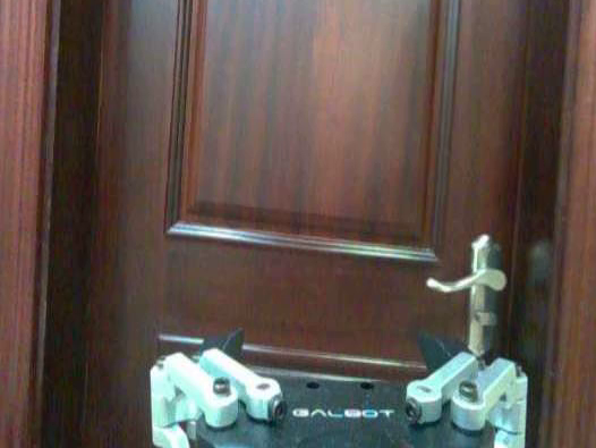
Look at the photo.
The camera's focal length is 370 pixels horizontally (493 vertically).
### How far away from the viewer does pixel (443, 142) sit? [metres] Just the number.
0.579

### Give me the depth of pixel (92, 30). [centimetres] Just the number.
56.6

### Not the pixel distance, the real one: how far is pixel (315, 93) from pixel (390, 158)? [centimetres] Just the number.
14.2

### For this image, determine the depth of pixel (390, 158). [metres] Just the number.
0.584

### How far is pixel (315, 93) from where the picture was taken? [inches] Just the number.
23.1

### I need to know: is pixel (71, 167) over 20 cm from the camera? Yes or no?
yes

